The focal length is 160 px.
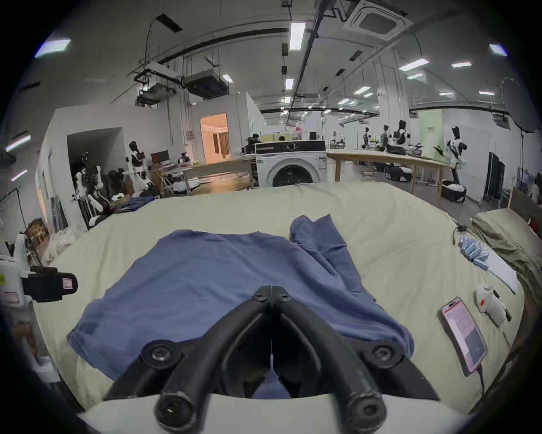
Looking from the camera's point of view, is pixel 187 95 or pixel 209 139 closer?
pixel 187 95

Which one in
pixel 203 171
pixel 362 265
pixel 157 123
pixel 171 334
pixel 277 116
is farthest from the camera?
pixel 277 116

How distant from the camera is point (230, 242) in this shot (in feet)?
1.318

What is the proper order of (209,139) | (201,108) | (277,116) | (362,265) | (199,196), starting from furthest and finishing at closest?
(277,116) → (209,139) → (201,108) → (199,196) → (362,265)

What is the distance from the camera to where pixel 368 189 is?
76.0 cm

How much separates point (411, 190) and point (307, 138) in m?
3.091

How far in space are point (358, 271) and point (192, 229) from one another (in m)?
0.523

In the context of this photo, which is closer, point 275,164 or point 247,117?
point 275,164

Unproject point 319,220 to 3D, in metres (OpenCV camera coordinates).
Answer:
(0.133, 0.009, 0.426)

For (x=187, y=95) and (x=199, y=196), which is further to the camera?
(x=187, y=95)

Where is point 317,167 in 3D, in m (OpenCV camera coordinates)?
(0.390, -0.414, 1.270)

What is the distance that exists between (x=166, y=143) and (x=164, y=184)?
228.9 centimetres

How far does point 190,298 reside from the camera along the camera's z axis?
0.251 m

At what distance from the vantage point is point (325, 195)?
2.284 feet

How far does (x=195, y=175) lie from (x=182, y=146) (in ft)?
16.070

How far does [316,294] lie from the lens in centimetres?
24.3

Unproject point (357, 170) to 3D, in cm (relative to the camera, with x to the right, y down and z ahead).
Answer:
(265.4, -142.2, 435.4)

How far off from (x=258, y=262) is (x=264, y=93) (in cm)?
894.7

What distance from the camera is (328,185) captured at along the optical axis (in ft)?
2.763

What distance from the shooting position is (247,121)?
5.416 meters

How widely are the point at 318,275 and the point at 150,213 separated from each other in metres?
0.892

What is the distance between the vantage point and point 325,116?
6493mm

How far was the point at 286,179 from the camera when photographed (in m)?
1.353
